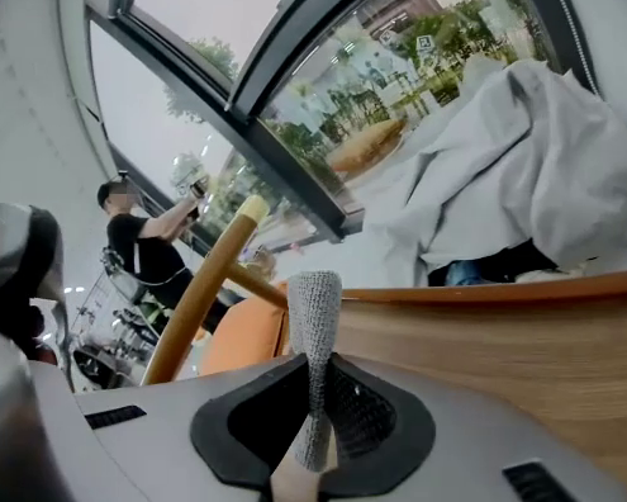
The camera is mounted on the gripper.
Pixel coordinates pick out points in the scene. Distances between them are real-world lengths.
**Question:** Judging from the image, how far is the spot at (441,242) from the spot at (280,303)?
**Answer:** 13.9 inches.

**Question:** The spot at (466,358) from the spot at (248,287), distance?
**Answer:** 7.7 inches.

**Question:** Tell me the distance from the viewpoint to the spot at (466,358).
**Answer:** 3.6 inches.

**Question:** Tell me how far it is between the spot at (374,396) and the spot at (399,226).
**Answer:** 15.5 inches.

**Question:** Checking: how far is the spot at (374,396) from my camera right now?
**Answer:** 2.4 inches.

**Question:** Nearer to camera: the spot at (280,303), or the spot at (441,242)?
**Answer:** The spot at (280,303).

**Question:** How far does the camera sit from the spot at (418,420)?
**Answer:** 1.7 inches.

